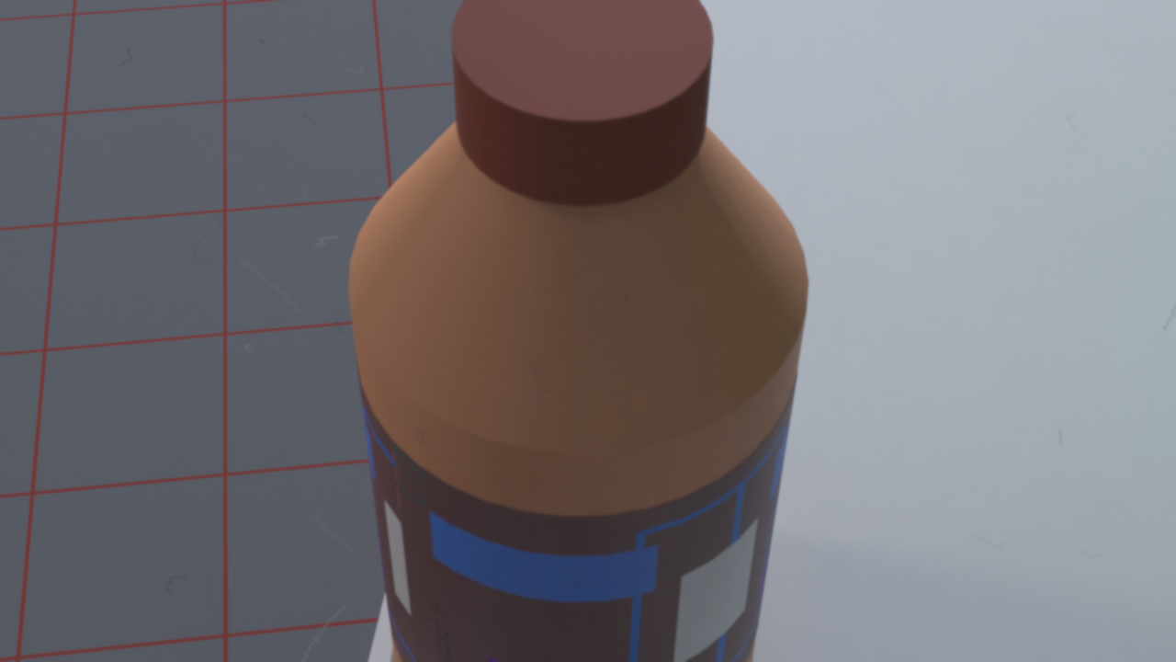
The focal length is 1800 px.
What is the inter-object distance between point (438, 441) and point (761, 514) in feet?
0.168

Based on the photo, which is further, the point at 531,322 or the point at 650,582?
the point at 650,582

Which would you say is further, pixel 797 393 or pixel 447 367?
pixel 797 393

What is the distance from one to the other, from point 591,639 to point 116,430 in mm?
125

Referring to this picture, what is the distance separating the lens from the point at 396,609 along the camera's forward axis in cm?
27.0

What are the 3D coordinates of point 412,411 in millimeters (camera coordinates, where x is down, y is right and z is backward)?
(10, -22, -222)

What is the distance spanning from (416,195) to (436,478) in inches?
1.42

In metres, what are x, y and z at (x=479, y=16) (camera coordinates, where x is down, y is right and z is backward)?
(-0.036, -0.013, -0.208)

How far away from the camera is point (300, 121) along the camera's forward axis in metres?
0.390

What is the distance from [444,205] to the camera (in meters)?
0.217

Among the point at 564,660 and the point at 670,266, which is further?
the point at 564,660

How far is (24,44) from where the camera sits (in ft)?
1.331

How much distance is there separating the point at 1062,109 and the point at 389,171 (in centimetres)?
14.7

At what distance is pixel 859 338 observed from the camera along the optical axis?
0.349 metres

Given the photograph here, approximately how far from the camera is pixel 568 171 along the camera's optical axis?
202 millimetres

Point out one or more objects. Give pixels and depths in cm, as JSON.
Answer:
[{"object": "bottle", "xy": [577, 350], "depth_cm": 21.2}]

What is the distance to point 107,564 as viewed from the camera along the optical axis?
0.313 m

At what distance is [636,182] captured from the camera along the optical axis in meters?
0.205
